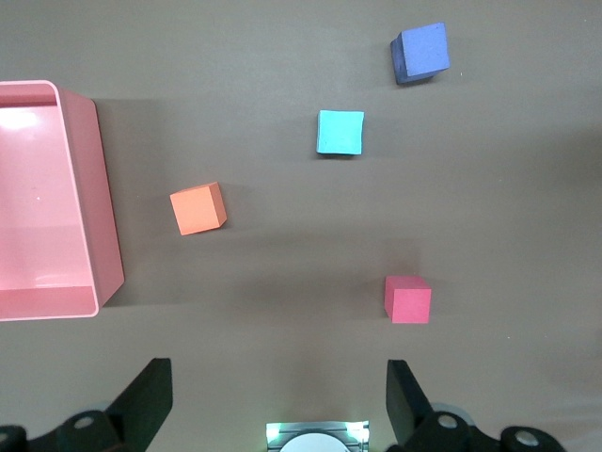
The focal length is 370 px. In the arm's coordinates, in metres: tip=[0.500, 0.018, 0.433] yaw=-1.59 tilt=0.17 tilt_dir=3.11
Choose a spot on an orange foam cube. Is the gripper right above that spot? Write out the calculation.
Orange foam cube: pixel (199, 211)
Spot straight below the gripper: (297, 199)
Gap right in the picture ≈ -0.143 m
Gap up in the picture ≈ -0.004 m
Picture right, in the arm's axes = (cos(yaw), sin(yaw)) = (cos(-1.59), sin(-1.59)) = (-0.019, -1.000)
Picture up, in the arm's axes = (-sin(yaw), cos(yaw)) = (1.000, -0.019)
Move = gap right * picture right + gap up * picture up = -0.143 * (-0.019, -1.000) + (-0.004) * (1.000, -0.019) = (-0.001, 0.143) m
Goal = tip + move = (0.500, 0.018) + (-0.001, 0.143) = (0.499, 0.161) m
Length of the move = sqrt((-0.001)^2 + 0.143^2) = 0.143 m
Lined up (within 0.02 m)? 0.143 >= 0.02, so no
